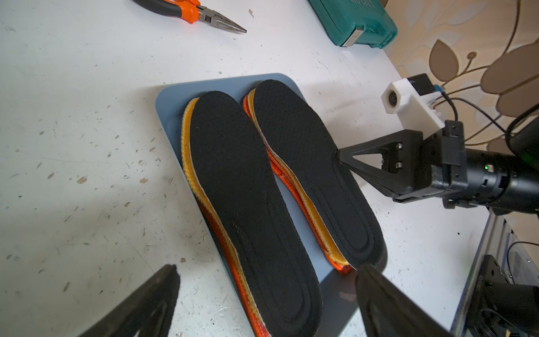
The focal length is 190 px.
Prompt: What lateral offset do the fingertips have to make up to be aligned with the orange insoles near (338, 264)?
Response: 8.4 cm to the right

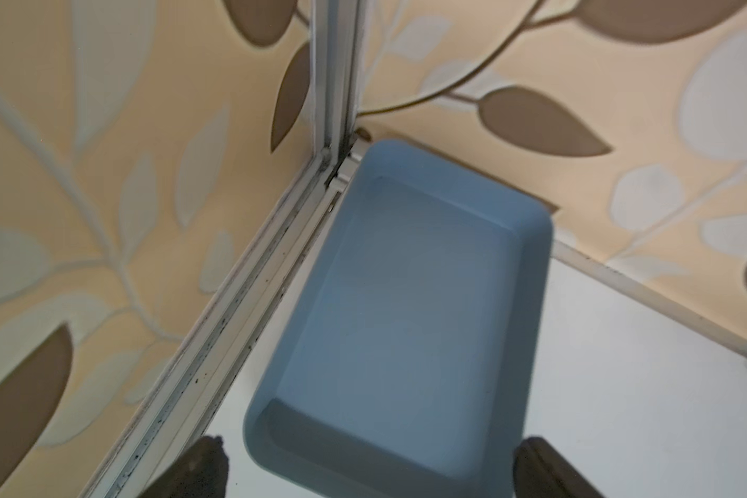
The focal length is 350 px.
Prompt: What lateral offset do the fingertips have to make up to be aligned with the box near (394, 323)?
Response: 1.9 cm to the right

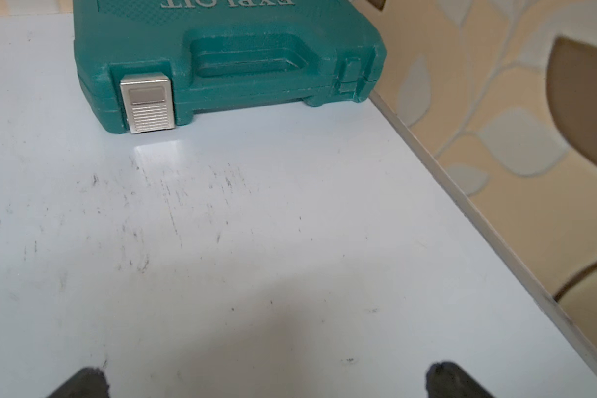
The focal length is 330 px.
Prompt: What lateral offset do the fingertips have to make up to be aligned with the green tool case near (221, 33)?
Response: 3.5 cm to the left

